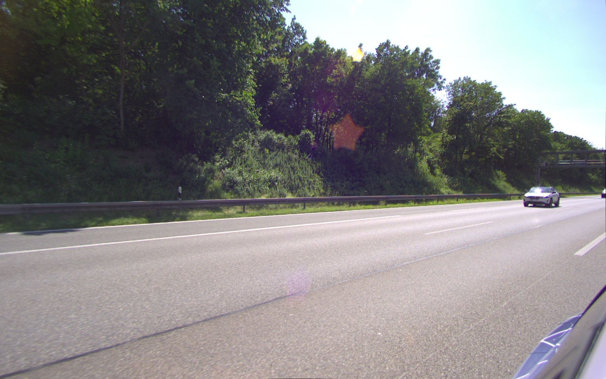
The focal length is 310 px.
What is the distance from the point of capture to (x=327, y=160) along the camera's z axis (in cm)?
2699

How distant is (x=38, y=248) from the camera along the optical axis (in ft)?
23.6

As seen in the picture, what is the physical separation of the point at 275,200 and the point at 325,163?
12.0 meters

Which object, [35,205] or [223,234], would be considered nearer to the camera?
[223,234]

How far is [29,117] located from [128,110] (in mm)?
6658

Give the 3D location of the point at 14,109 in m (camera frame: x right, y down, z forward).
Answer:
(-14.93, -3.87, 16.46)

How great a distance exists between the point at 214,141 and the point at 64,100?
857cm

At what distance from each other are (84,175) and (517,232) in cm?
1825

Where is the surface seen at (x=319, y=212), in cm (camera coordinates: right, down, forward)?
(114, 140, 1710)

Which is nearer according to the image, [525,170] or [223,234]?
[223,234]

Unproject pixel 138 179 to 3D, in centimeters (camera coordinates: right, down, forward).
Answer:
(-843, -31, 1642)

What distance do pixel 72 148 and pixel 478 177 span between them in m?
50.2

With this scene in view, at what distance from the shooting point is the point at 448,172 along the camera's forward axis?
42.6 m

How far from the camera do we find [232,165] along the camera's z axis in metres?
21.5

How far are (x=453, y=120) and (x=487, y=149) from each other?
15094mm

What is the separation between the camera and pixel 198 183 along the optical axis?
59.5 ft

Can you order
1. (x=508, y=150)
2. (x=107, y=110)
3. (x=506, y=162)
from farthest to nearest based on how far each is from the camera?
(x=506, y=162), (x=508, y=150), (x=107, y=110)

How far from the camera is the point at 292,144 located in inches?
1060

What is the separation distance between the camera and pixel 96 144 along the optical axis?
17.5 meters

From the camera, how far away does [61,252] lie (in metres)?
6.74

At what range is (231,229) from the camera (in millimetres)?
10420

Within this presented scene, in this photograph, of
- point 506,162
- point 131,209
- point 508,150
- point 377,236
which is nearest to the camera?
point 377,236

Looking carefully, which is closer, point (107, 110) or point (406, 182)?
point (107, 110)
